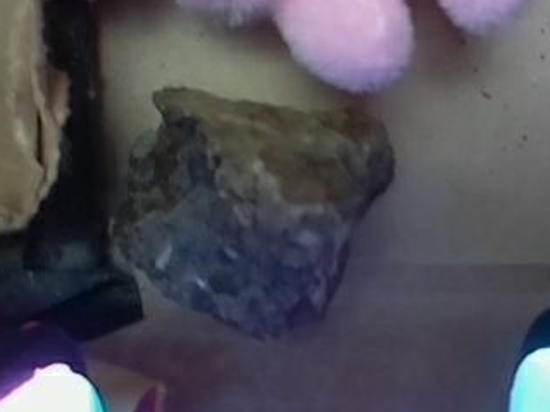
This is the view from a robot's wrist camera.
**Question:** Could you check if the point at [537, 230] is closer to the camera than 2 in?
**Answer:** No.

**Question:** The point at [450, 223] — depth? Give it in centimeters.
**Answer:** Roughly 8.6 cm.

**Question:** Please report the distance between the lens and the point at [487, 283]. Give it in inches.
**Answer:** Roughly 3.4 in.

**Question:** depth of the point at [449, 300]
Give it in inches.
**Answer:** Roughly 3.4 in.

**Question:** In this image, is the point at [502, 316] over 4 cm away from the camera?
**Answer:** Yes.

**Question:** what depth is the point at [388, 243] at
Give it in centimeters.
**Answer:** Roughly 8.6 cm.

